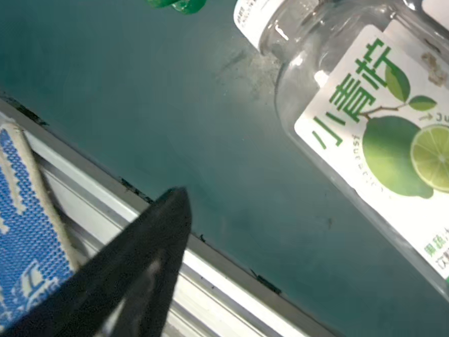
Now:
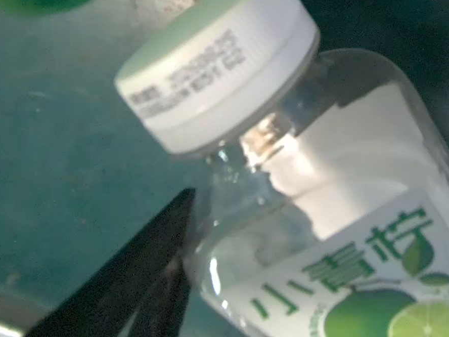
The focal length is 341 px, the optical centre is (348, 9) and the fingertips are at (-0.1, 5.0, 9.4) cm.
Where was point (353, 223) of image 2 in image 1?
[344, 60]
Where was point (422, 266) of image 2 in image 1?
[406, 91]
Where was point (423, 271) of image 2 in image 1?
[409, 96]
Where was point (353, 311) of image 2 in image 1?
[377, 139]
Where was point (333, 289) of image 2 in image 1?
[355, 118]
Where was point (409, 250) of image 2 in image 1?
[387, 75]
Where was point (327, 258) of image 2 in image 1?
[339, 89]
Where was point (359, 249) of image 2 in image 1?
[355, 78]
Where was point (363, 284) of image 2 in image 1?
[372, 112]
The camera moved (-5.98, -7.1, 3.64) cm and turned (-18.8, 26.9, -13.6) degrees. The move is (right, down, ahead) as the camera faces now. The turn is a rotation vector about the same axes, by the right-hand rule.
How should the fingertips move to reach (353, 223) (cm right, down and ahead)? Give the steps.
Same point in image 1: (344, 60)
Lens distortion: small
Corrected for the turn = (344, 60) rotated by (18.8, -26.9, 13.6) degrees = (170, -79)
Shift in y = -79 - 223 = -302 px
Pixels from centre = -79 - 9 = -88 px
Depth = (focal length · move down - pixels from centre · move ahead) / shift = (341 · (-7.1) - (-88) · 3.64) / (-302) = (-2421.1 - (-320.32)) / (-302) = -2100.78 / (-302) = 7.0 cm
Right of the camera ≈ 0.1 cm
Down from the camera ≈ 4.1 cm
From the fingertips = (right, down, depth) - fingertips = (0.1, 4.1, 7.0) - (-0.1, 5.0, 9.4) = (0.2, -0.9, -2.4) cm
Between the fingers? no
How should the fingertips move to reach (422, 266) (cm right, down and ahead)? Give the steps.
Same point in image 1: (406, 91)
Lens distortion: small
Corrected for the turn = (406, 91) rotated by (18.8, -26.9, 13.6) degrees = (235, -31)
Shift in y = -31 - 266 = -297 px
Pixels from centre = -31 - 9 = -40 px
Depth = (focal length · move down - pixels from centre · move ahead) / shift = (341 · (-7.1) - (-40) · 3.64) / (-297) = (-2421.1 - (-145.6)) / (-297) = -2275.5 / (-297) = 7.7 cm
Right of the camera ≈ 1.7 cm
Down from the camera ≈ 5.4 cm
From the fingertips = (right, down, depth) - fingertips = (1.7, 5.4, 7.7) - (-0.1, 5.0, 9.4) = (1.8, 0.4, -1.7) cm
Between the fingers? yes
